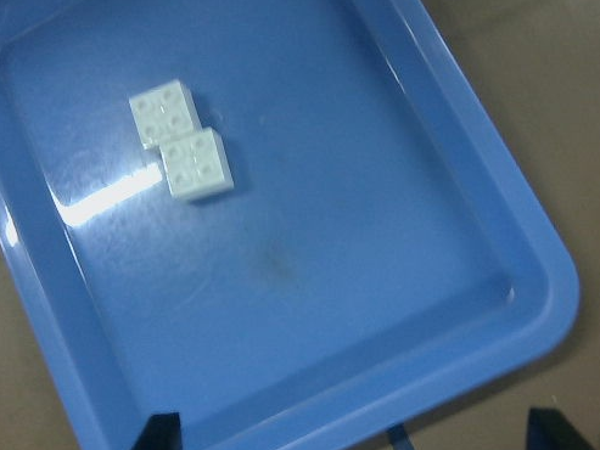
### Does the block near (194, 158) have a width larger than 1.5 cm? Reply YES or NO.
YES.

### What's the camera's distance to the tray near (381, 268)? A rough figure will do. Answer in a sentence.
The tray near (381, 268) lies at roughly 31 cm from the camera.

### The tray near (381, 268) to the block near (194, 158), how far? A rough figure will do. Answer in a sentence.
The Euclidean distance from the tray near (381, 268) to the block near (194, 158) measures 12 cm.

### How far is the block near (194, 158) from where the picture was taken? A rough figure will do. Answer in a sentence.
The depth of the block near (194, 158) is 32 cm.

